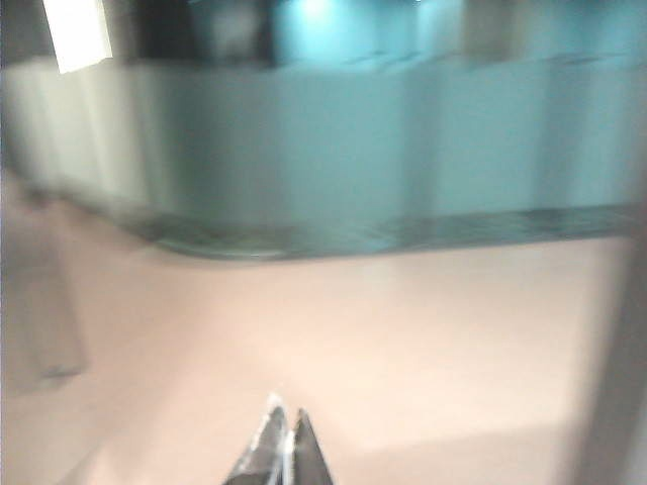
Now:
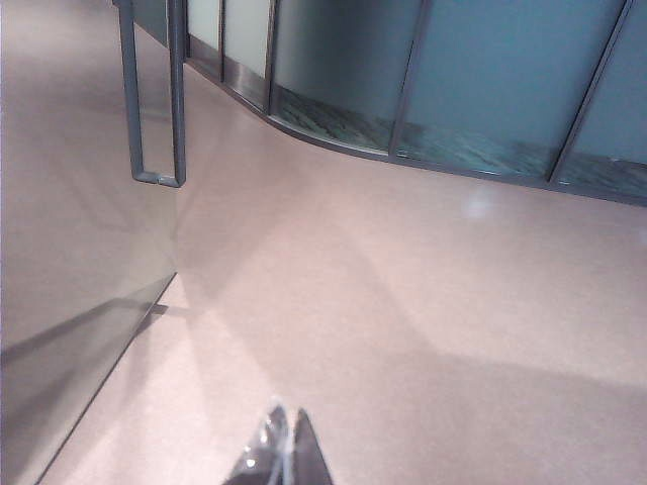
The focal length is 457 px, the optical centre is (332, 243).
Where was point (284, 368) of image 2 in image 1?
out of view
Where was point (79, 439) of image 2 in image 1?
out of view
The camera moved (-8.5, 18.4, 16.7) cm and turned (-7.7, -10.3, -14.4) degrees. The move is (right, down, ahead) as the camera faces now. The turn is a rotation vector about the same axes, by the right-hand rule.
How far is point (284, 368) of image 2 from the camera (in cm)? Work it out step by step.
In image 1: out of view, so can't triangulate
Depth by eye: about 126.9 cm
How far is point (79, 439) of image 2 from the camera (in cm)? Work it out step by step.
In image 1: out of view, so can't triangulate
Depth by eye: about 101.2 cm
